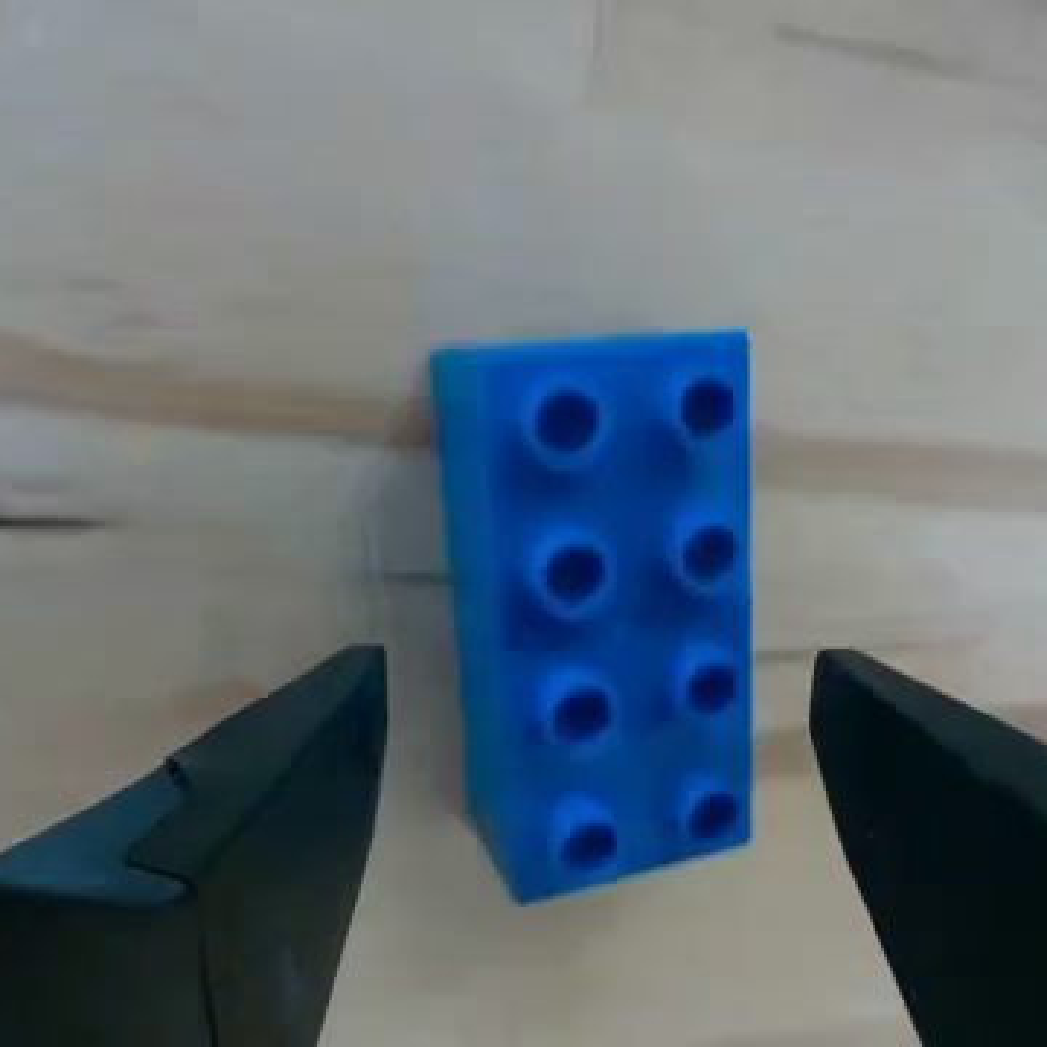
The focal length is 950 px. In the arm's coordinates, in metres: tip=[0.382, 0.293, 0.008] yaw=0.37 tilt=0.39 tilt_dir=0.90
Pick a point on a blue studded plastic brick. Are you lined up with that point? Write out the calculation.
Blue studded plastic brick: at (597, 423)
Going straight down, the gripper lands at: (616, 696)
Gap right in the image: about -0.005 m
Gap up in the image: about 0.031 m
Image right, in the arm's axes = (cos(yaw), sin(yaw)) = (cos(0.37), sin(0.37)) = (0.932, 0.362)
Image up, in the arm's axes = (-sin(yaw), cos(yaw)) = (-0.362, 0.932)
Move = gap right * image right + gap up * image up = -0.005 * (0.932, 0.362) + 0.031 * (-0.362, 0.932) = (-0.016, 0.027) m
New position = tip + move = (0.382, 0.293) + (-0.016, 0.027) = (0.366, 0.320) m
Length of the move = sqrt((-0.016)^2 + 0.027^2) = 0.031 m
Lined up (within 0.02 m)? 0.031 >= 0.02, so no
